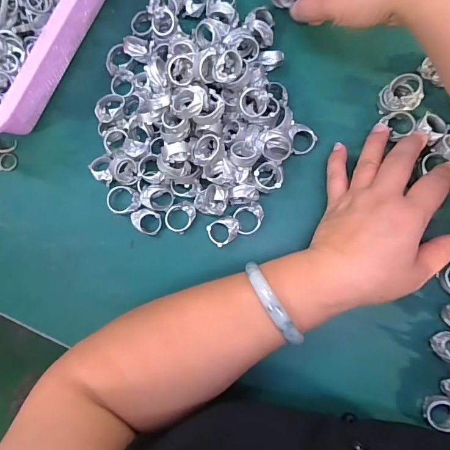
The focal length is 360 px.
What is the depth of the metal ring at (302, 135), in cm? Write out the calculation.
Endpoints: (301, 124), (301, 155)
True size ~ 2.8 cm
Size in pixels = 155 - 124 = 31 px
Distance from the camera = focal length * true size / size in pixels = 360 * 2.8 / 31 = 32.5 cm
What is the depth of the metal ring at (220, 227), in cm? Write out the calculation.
Endpoints: (209, 239), (238, 221)
True size ~ 3.0 cm
Size in pixels = sqrt((238 - 209)**2 + (239 - 221)**2) = 34 px
Distance from the camera = focal length * true size / size in pixels = 360 * 3.0 / 34 = 31.8 cm
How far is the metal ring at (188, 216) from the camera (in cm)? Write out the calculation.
Endpoints: (181, 201), (181, 234)
True size ~ 2.9 cm
Size in pixels = 234 - 201 = 33 px
Distance from the camera = focal length * true size / size in pixels = 360 * 2.9 / 33 = 31.6 cm
